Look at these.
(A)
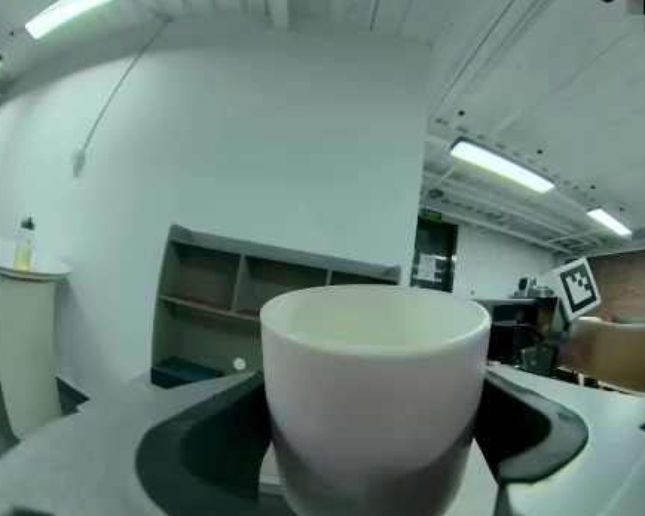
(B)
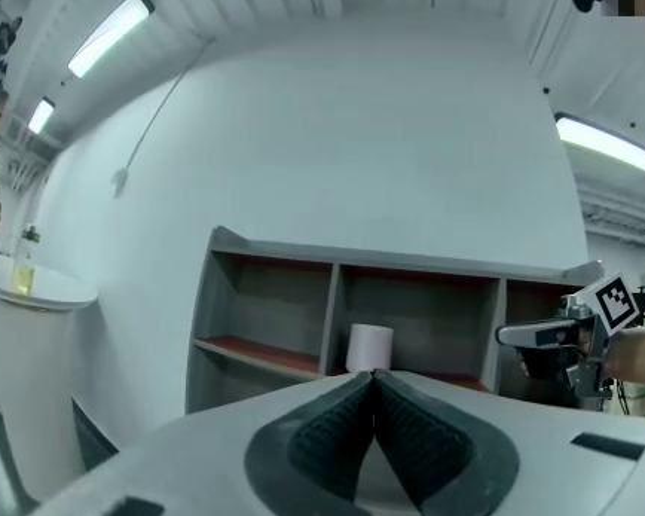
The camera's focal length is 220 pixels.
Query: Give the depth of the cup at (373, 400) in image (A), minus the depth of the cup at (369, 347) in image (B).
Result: -31 cm
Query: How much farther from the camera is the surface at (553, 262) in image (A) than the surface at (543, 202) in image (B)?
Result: 303 cm
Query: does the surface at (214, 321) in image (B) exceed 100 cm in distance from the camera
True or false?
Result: False
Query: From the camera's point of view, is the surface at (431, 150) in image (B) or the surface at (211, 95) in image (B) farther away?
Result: The surface at (211, 95) in image (B)
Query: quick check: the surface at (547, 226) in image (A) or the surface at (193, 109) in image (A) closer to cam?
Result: The surface at (193, 109) in image (A)
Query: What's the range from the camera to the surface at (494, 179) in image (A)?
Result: 234 cm
